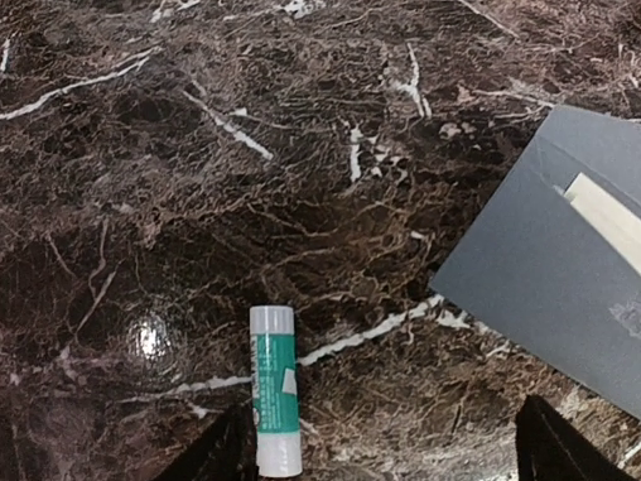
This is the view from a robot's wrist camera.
Operator: For someone standing in front of the camera and facing it, is the envelope to their left or right?
Robot: left
Operator: If this picture were projected onto a screen, which side would the envelope be on for the audience in front: left or right?
Robot: right
